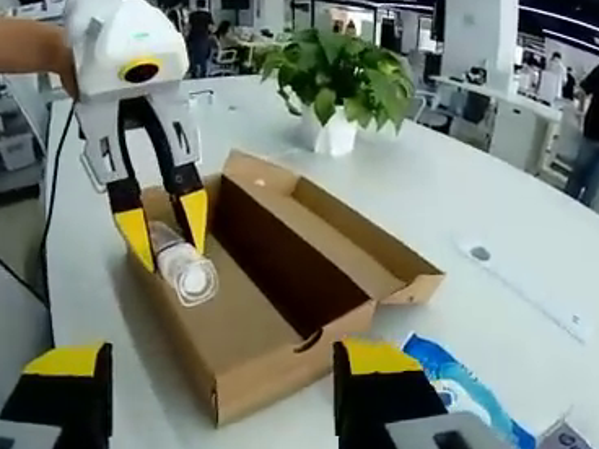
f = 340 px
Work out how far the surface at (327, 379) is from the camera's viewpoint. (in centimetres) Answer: 31.5 cm
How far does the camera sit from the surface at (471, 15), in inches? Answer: 164.4 in
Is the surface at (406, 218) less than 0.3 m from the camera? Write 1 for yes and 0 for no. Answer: 0
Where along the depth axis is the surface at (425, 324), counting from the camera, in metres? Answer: 0.388 m
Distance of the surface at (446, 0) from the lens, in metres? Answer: 4.360 m
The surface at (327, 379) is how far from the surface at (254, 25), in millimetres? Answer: 6738 mm
